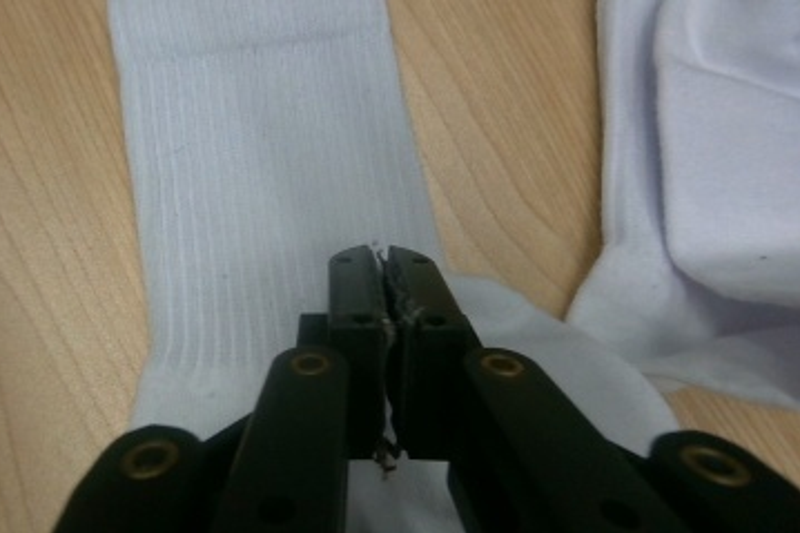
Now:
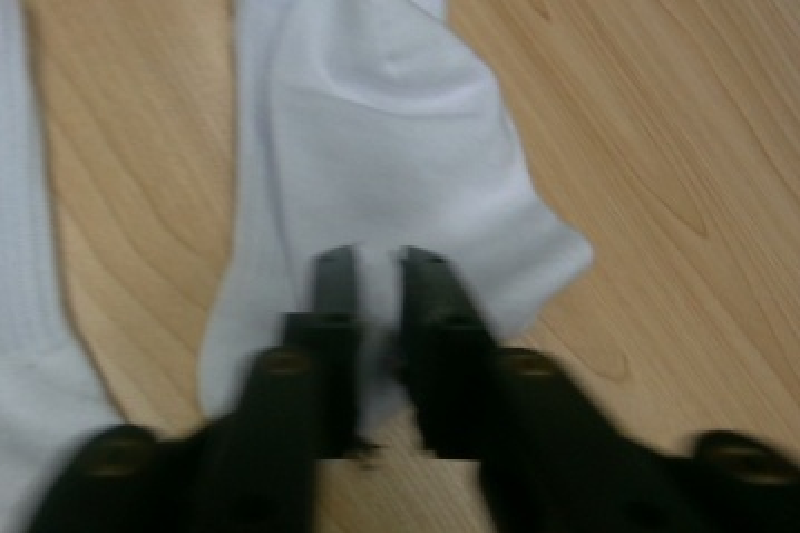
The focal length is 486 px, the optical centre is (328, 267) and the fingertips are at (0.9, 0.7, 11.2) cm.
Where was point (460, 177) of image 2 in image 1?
out of view
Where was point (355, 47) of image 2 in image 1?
[751, 25]
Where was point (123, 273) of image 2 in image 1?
[485, 242]
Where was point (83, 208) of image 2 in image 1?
[447, 173]
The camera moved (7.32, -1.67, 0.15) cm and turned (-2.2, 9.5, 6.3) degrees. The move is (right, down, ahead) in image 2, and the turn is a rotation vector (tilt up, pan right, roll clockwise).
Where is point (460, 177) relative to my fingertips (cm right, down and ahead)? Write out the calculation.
In image 1: out of view, so can't triangulate
Depth by eye ≈ 14.6 cm
Right of the camera = (x − centre x) × depth ÷ focal length = (460 − 328) × 14.6 ÷ 486 = 4.0 cm
Down from the camera = (y − centre y) × depth ÷ focal length = (177 − 267) × 14.6 ÷ 486 = -2.7 cm
Offset = (right, down, depth) − fingertips = (4.0, -2.7, 14.6) − (0.9, 0.7, 11.2) = (3.1, -3.4, 3.4) cm
Between the fingers? no
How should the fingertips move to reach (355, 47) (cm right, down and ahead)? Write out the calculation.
In image 1: (751, 25)
Lens distortion: small
Corrected for the turn = (751, 25) rotated by (2.2, -9.5, -6.3) degrees = (607, -7)
Disparity in x = 607 − 355 = 252 px
Pixels from centre = 607 − 328 = 279 px
Depth = (focal length × move right − pixels from centre × move ahead) ÷ disparity = (486 × 7.32 − 279 × 0.15) ÷ 252 = (3557.52 − 41.85) ÷ 252 = 3515.67 ÷ 252 = 14.0 cm
Right of the camera = (x − centre x) × depth ÷ focal length = (355 − 328) × 14.0 ÷ 486 = 0.8 cm
Down from the camera = (y − centre y) × depth ÷ focal length = (47 − 267) × 14.0 ÷ 486 = -6.3 cm
Offset = (right, down, depth) − fingertips = (0.8, -6.3, 14.0) − (0.9, 0.7, 11.2) = (-0.1, -7.0, 2.8) cm
Between the fingers? no
